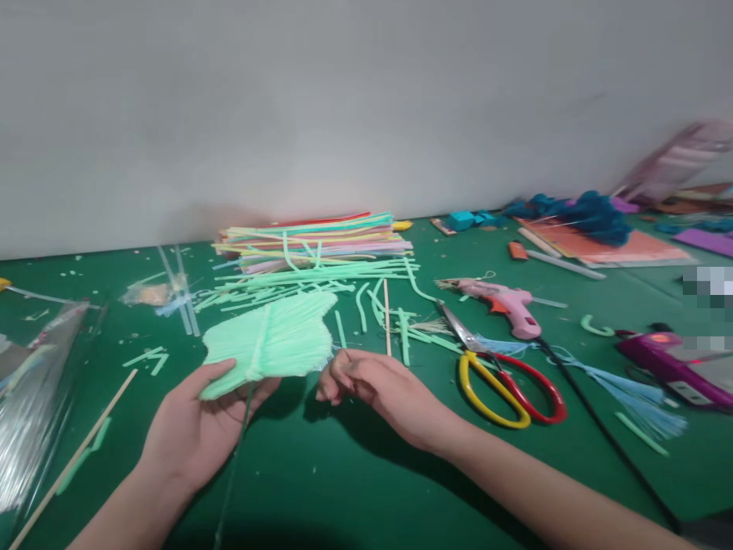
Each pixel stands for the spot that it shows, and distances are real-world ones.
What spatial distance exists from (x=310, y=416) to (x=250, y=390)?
92mm

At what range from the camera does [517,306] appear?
419 mm

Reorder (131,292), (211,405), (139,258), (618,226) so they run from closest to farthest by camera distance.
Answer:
(211,405), (131,292), (139,258), (618,226)

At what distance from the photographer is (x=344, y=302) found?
0.390m

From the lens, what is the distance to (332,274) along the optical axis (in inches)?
16.56

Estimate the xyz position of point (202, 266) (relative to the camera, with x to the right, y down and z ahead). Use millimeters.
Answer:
(-301, -23, 407)

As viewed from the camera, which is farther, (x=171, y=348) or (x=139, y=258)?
(x=139, y=258)

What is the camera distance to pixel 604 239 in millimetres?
631

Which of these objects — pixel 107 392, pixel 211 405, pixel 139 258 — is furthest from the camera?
pixel 139 258

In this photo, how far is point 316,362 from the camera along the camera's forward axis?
0.189m

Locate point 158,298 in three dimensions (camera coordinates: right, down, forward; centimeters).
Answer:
(-31.7, 4.7, 31.9)

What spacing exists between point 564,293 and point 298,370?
1.548 feet

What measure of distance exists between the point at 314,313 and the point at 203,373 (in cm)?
12.7

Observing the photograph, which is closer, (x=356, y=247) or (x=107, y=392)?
(x=107, y=392)

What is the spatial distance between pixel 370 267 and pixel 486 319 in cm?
19.8

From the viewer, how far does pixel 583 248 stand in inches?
23.94

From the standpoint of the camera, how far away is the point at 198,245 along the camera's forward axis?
0.453m

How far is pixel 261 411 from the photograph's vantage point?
0.806 ft

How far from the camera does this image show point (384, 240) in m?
0.481

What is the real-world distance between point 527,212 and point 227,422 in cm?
77.2

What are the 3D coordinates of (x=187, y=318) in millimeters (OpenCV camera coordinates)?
(-261, 85, 316)

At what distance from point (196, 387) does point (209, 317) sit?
0.606 feet

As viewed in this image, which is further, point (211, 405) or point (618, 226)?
point (618, 226)
